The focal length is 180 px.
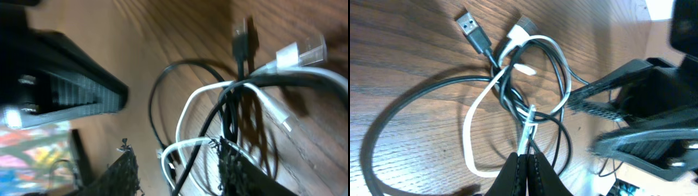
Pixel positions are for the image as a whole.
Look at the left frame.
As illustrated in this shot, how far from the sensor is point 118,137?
1.091 ft

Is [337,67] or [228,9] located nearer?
[337,67]

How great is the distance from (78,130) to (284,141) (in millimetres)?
552

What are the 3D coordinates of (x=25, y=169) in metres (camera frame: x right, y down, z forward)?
(-0.901, 0.441, 1.074)

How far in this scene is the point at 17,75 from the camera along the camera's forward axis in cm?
11.4

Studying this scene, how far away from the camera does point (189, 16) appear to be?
0.624 ft

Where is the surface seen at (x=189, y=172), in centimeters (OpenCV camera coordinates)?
(2.0, 8.5, 20.0)

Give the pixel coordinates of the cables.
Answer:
[239, 92]

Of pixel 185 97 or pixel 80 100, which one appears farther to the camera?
pixel 185 97

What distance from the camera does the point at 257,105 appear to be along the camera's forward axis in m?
0.142

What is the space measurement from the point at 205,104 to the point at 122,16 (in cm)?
22.4

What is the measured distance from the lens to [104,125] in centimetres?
37.9

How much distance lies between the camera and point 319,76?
11.2 centimetres

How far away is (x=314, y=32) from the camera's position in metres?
0.114

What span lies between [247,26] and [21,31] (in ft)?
0.543

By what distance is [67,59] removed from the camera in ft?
0.421

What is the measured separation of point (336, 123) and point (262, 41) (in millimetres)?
73
